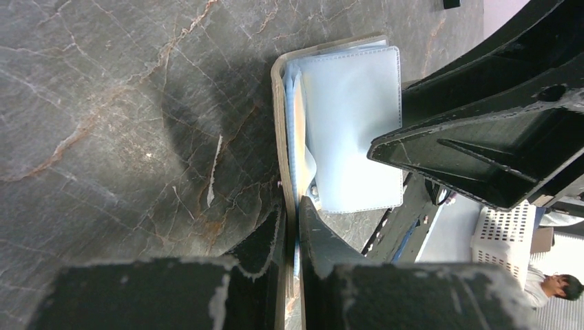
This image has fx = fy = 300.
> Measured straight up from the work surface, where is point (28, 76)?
Its height is 0.0 cm.
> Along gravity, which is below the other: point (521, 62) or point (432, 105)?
It's point (432, 105).
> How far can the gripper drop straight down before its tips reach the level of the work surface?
The drop is 2.6 cm.
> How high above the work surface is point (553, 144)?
It's 12.2 cm up.
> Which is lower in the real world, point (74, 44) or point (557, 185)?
It's point (74, 44).
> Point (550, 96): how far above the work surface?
Its height is 11.9 cm.
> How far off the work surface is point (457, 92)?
It's 7.7 cm up.
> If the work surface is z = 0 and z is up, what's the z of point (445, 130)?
It's 8.1 cm up.
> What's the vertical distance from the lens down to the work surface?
The camera is at 12.2 cm.
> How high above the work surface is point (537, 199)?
Its height is 11.8 cm.
